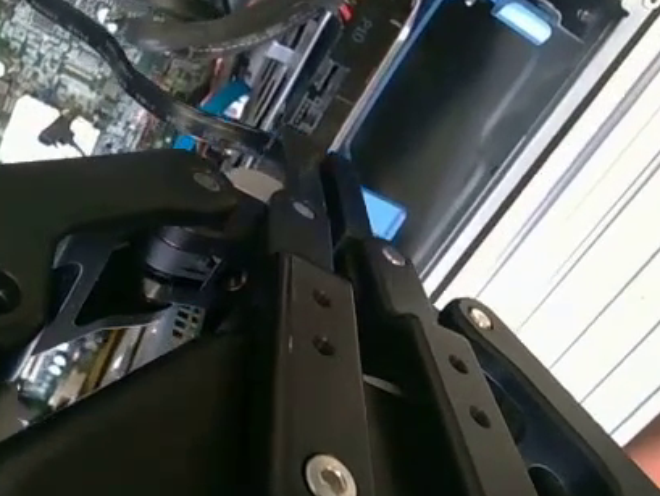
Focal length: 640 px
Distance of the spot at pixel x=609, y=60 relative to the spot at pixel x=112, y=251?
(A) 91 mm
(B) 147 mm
B
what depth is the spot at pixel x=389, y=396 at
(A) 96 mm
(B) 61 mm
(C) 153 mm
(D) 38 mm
A
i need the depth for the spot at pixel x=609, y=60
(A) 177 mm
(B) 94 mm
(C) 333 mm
A
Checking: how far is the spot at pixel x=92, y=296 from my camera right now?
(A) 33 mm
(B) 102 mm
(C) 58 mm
B
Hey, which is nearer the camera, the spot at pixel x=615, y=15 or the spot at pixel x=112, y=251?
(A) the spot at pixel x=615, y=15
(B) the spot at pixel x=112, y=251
B
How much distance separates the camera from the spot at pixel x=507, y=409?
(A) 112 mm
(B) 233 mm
A
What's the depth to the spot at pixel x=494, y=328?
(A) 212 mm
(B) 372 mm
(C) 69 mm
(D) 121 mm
D
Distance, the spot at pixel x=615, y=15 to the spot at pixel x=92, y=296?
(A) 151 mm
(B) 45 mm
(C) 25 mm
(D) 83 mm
A
